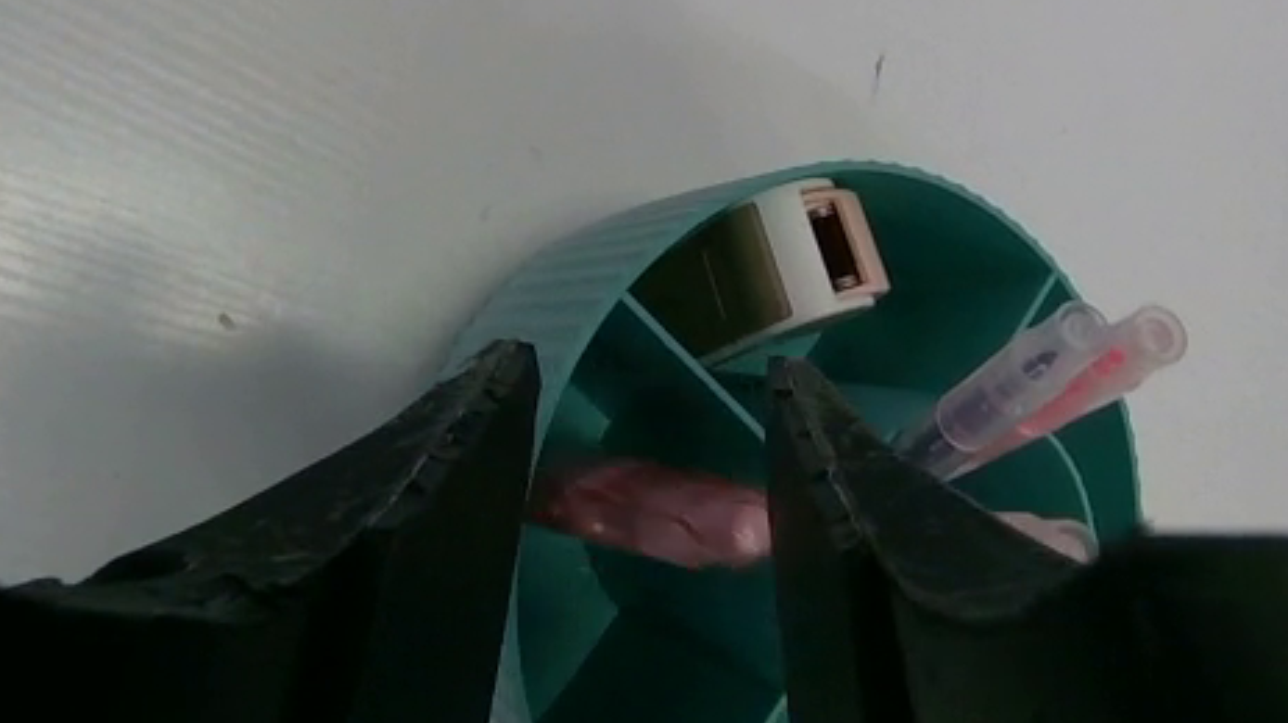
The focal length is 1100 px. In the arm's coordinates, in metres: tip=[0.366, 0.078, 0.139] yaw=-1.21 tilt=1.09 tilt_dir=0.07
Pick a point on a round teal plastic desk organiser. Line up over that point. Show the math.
Round teal plastic desk organiser: at (641, 691)
Where the gripper would land: (558, 379)
Error right in the image ≈ 0.038 m
Error up in the image ≈ -0.063 m
Image right, in the arm's axes = (cos(yaw), sin(yaw)) = (cos(-1.21), sin(-1.21)) = (0.353, -0.936)
Image up, in the arm's axes = (-sin(yaw), cos(yaw)) = (0.936, 0.353)
Move = error right × image right + error up × image up = 0.038 × (0.353, -0.936) + (-0.063) × (0.936, 0.353) = (-0.046, -0.058) m
Target = tip + move = (0.366, 0.078) + (-0.046, -0.058) = (0.320, 0.020) m
Length of the move = √((-0.046)² + (-0.058)²) = 0.074 m
Already lined up (within 0.02 m)? 0.074 ≥ 0.02, so no
